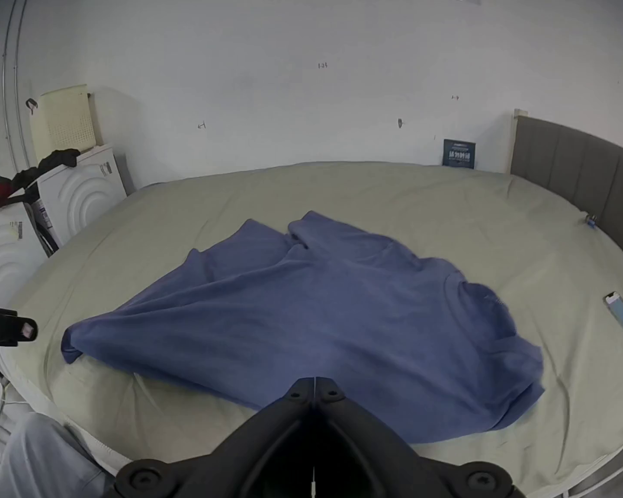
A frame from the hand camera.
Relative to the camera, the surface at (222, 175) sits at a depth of 107.0 cm.
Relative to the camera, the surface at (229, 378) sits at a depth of 22.5 cm.
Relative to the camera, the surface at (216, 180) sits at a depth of 99.9 cm.
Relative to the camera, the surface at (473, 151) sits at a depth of 100.5 cm.
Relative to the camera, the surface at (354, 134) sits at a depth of 107.7 cm.
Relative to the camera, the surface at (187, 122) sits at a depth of 112.0 cm.
